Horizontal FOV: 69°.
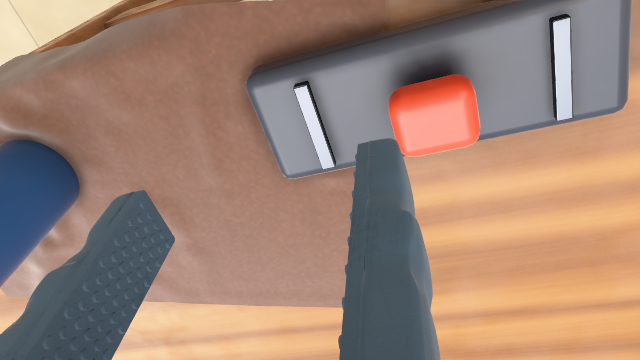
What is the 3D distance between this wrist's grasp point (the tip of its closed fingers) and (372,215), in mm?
37

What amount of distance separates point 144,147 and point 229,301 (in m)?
0.15

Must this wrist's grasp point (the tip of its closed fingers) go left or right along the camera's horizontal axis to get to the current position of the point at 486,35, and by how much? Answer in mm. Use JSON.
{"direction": "right", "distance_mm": 66}

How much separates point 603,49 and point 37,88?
31.4 centimetres

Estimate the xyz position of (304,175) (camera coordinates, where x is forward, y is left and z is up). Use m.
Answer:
(0.279, 0.009, 0.003)

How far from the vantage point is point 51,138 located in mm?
309

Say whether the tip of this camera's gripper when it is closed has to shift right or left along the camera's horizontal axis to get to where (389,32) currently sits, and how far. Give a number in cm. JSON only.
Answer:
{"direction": "right", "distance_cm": 2.2}

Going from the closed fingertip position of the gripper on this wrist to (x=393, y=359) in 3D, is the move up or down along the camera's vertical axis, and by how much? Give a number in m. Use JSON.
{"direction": "down", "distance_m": 0.028}

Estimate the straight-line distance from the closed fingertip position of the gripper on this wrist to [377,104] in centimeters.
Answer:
11.9

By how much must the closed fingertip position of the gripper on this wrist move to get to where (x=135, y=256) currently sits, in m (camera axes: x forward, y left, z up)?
(0.002, 0.067, -0.024)

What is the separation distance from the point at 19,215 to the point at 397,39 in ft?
0.77

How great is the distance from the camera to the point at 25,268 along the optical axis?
390 mm

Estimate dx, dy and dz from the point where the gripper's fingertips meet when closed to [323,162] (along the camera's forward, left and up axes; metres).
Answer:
(0.128, 0.011, 0.008)

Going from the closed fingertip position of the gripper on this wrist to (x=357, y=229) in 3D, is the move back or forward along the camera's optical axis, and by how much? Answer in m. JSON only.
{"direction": "back", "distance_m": 0.037}

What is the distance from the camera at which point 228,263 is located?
1.187 feet

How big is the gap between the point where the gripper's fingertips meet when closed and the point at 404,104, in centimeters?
8.8

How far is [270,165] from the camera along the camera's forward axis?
30.5 cm

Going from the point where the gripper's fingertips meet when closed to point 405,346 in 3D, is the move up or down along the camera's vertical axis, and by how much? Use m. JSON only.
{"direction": "down", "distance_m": 0.027}

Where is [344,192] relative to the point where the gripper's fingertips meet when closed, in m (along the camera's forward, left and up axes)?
(0.175, -0.003, -0.010)

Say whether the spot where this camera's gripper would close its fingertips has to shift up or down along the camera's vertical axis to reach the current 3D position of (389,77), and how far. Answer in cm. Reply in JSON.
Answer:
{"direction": "up", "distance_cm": 5.0}
